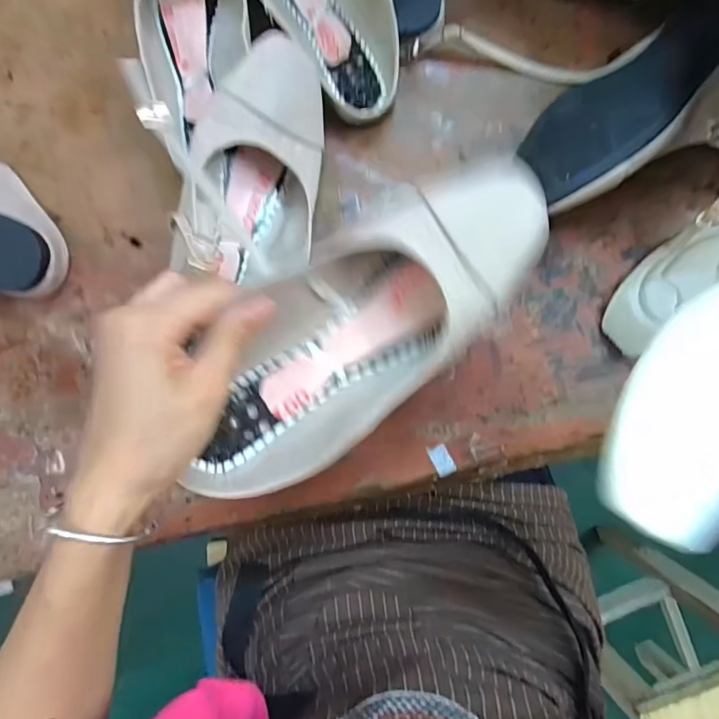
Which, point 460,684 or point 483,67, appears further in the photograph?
point 483,67

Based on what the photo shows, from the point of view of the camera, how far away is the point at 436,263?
0.822ft

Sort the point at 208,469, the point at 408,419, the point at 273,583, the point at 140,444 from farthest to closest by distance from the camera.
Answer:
the point at 273,583 → the point at 408,419 → the point at 208,469 → the point at 140,444

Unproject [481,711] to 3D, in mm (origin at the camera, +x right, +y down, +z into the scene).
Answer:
(75, 217, 287)

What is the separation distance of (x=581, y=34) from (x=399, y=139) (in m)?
0.185

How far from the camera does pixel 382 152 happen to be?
0.396 metres

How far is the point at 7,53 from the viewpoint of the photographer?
0.395 m

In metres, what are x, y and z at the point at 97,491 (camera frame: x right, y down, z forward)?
(-0.121, 0.061, 0.215)

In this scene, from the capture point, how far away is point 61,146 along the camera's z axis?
392mm

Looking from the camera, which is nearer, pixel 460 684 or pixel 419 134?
pixel 460 684

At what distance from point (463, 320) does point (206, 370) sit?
0.454 feet

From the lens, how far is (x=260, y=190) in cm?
37.0

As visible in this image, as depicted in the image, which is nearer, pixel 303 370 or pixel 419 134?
pixel 303 370

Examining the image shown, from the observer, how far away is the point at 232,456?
0.904 ft

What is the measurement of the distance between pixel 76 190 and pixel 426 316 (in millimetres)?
320

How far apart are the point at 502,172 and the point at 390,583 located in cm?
33.7

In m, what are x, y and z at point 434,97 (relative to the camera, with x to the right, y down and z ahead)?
(0.063, -0.221, 0.394)

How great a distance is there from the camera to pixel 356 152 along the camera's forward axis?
1.302ft

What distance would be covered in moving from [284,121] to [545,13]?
255mm

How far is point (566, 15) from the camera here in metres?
0.404

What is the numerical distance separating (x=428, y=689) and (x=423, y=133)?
0.411 metres

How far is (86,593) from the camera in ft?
0.726

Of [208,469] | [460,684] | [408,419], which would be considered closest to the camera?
[208,469]
